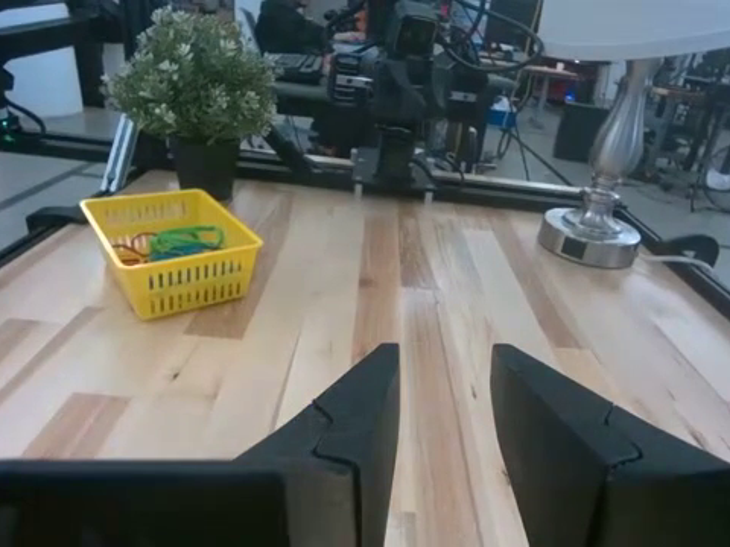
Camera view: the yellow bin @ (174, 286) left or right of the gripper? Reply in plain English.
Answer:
To grasp the yellow bin, the jaws have to slide left.
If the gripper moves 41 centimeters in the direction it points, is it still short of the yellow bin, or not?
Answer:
No
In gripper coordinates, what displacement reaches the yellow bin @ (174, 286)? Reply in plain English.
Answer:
The TCP reaches the yellow bin @ (174, 286) after a tool-frame translation of 19.1 centimeters left, 8.8 centimeters down and 26.6 centimeters forward.
